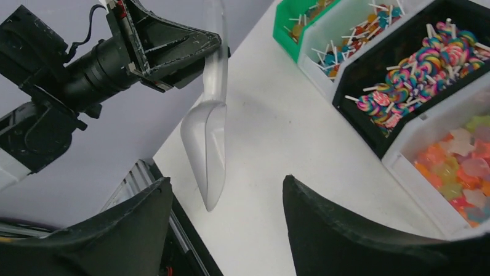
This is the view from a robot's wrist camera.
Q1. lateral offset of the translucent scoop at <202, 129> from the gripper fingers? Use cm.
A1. 2.6 to the left

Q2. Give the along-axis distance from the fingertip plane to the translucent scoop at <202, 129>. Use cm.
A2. 10.8

